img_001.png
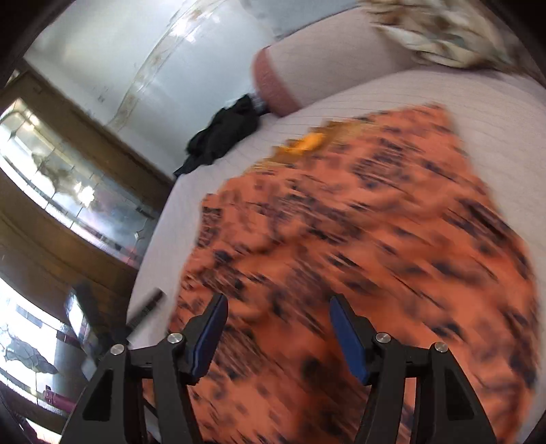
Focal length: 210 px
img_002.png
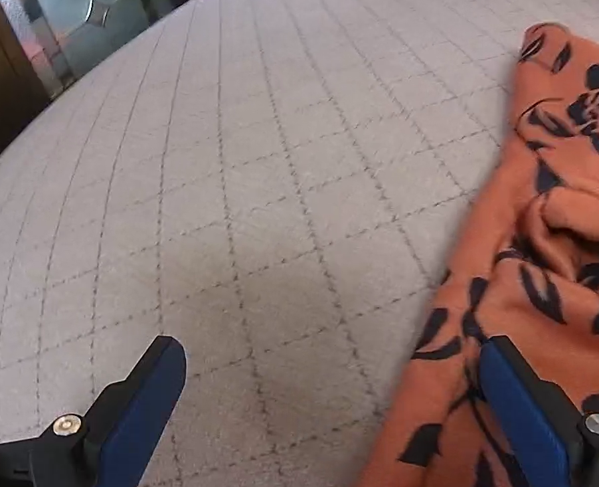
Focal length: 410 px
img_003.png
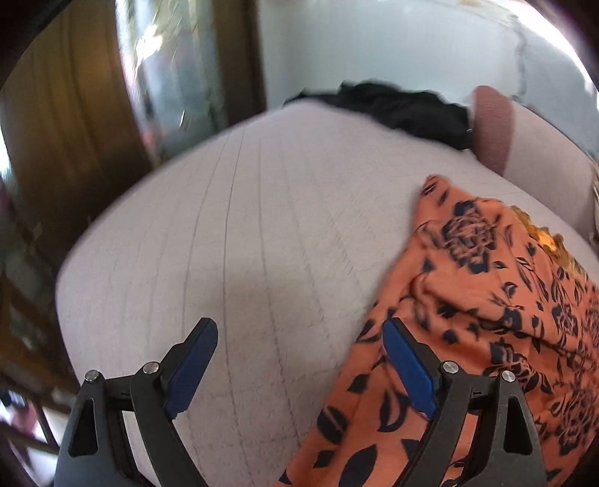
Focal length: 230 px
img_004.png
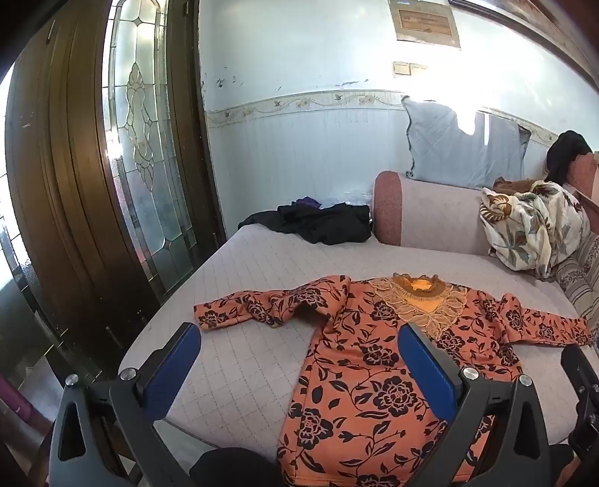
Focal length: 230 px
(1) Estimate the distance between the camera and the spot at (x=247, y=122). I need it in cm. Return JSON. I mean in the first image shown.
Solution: {"result_cm": 51.6}
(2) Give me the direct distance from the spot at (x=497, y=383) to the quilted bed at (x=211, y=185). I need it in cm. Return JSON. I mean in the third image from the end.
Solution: {"result_cm": 17.0}
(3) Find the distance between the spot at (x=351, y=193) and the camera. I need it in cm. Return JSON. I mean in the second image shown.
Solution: {"result_cm": 18.8}
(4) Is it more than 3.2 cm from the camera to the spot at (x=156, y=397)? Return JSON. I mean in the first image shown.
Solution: {"result": true}
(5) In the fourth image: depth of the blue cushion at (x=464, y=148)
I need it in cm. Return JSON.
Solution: {"result_cm": 71.5}
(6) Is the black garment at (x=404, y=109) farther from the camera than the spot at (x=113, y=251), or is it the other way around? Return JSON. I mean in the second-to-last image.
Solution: {"result": "black garment at (x=404, y=109)"}
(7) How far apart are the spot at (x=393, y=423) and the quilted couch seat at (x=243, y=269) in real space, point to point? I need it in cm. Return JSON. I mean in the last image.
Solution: {"result_cm": 56.4}
